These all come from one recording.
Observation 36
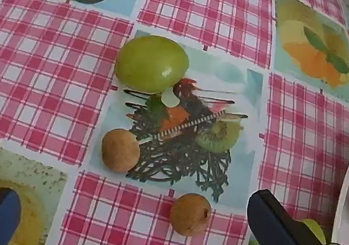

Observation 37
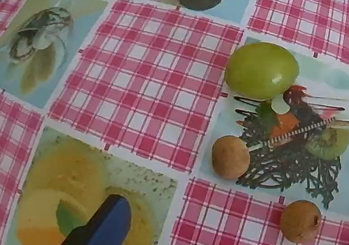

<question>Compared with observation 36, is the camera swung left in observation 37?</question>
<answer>yes</answer>
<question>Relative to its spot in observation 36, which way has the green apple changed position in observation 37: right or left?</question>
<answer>right</answer>
